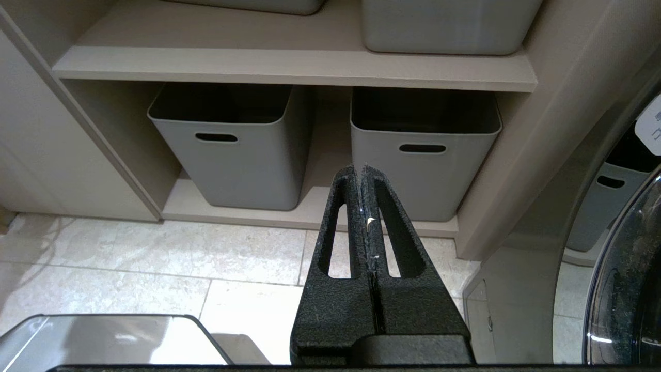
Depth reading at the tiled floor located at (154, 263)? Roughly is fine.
781 millimetres
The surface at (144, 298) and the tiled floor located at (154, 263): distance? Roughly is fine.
83 millimetres
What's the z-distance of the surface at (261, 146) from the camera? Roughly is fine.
620 millimetres
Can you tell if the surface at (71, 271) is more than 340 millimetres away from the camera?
yes
